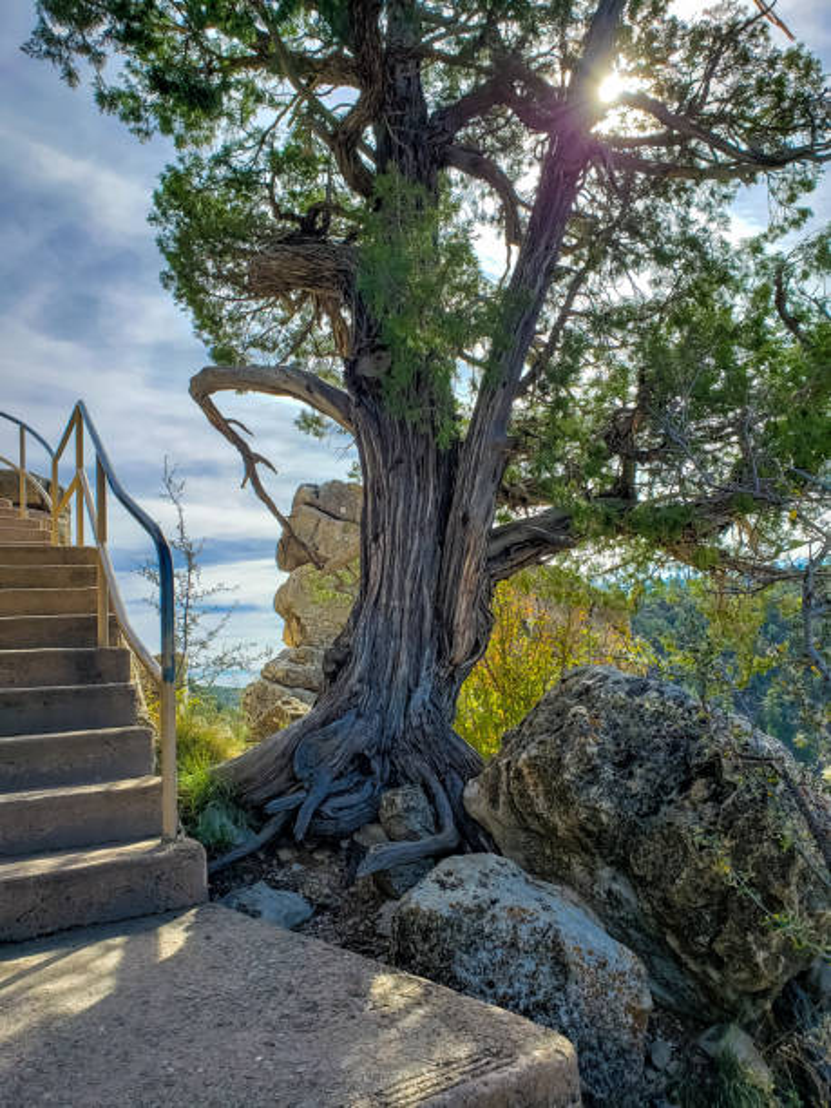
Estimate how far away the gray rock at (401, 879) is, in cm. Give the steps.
Edges: (374, 881), (435, 864)
True span ≈ 33.1 cm
Span in the image = √((435 - 374)² + (881 - 864)²) = 63 px
Focal length ≈ 840 px
Depth = focal length × true span / span in the image = 840 × 33.1 / 63 = 441.3 cm
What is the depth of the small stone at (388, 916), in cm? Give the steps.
Edges: (390, 899), (380, 935)
True span ≈ 18.1 cm
Span in the image = √((390 - 380)² + (935 - 899)²) = 37 px
Depth = focal length × true span / span in the image = 840 × 18.1 / 37 = 410.9 cm
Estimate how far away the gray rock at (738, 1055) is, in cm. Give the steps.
Edges: (702, 1035), (774, 1084)
True span ≈ 34.6 cm
Span in the image = √((774 - 702)² + (1084 - 1035)²) = 87 px
Depth = focal length × true span / span in the image = 840 × 34.6 / 87 = 334.1 cm
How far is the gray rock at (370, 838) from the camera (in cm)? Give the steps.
Edges: (354, 842), (384, 829)
True span ≈ 18.9 cm
Span in the image = √((384 - 354)² + (842 - 829)²) = 33 px
Depth = focal length × true span / span in the image = 840 × 18.9 / 33 = 481.1 cm
